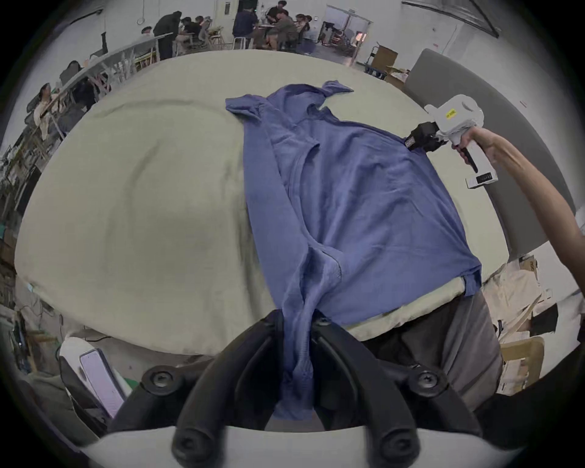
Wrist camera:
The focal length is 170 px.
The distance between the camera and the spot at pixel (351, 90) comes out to 465 mm.
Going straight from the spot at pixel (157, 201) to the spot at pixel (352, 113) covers 463 mm.
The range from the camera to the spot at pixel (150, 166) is 187 mm.
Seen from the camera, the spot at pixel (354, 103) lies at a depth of 403 mm.
